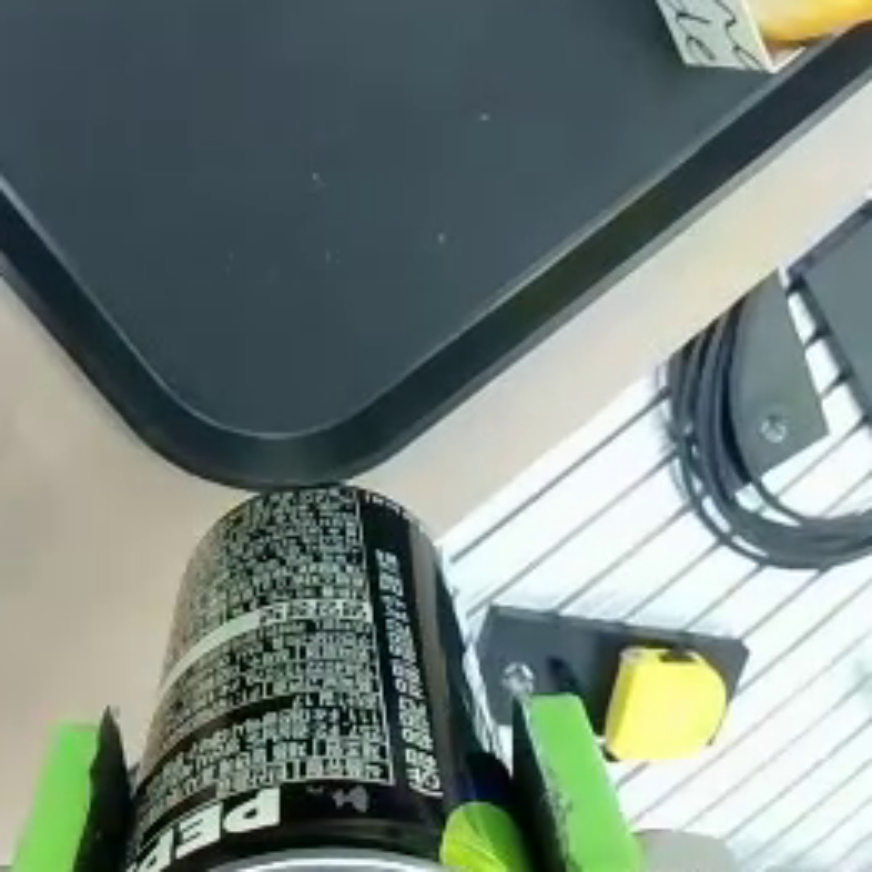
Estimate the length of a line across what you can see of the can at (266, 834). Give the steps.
Real size ≈ 4.2 cm
Edges: (129, 850), (506, 808)
Apparent size = √((506 − 129)² + (850 − 808)²) = 379 px
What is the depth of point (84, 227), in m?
0.34
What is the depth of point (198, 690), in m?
0.15
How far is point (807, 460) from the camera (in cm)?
58.4
